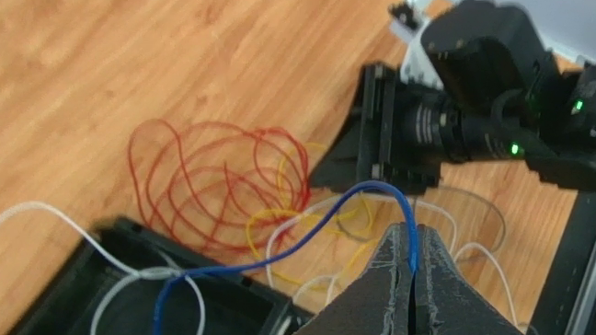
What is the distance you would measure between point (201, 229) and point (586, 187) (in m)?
0.324

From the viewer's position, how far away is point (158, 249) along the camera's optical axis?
0.465 m

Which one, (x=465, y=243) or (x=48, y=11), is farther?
(x=48, y=11)

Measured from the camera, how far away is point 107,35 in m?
0.638

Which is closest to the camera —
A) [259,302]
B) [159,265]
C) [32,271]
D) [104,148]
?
[259,302]

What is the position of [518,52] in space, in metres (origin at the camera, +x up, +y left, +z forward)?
(0.070, -0.133, 0.346)

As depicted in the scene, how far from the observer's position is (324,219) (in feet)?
1.749

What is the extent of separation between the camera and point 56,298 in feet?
1.555

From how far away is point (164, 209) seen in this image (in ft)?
1.803

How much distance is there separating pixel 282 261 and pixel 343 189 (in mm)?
85

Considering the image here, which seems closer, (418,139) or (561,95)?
(561,95)

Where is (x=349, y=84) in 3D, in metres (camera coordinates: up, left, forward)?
(0.086, -0.055, 0.618)

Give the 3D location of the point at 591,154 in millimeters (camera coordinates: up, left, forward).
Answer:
(8, -182, 346)

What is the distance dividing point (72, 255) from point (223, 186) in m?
0.133

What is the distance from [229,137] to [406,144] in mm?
193

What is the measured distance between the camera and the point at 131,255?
489 millimetres

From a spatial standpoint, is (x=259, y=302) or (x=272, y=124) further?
(x=272, y=124)

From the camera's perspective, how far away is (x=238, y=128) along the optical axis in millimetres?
589

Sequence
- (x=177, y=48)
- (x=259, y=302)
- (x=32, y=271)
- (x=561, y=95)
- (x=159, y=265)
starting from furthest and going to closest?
(x=177, y=48) → (x=32, y=271) → (x=159, y=265) → (x=259, y=302) → (x=561, y=95)

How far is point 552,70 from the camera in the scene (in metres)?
0.374

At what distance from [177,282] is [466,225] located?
0.843 ft

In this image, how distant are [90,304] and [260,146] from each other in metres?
0.194

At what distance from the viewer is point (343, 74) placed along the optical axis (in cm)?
62.3
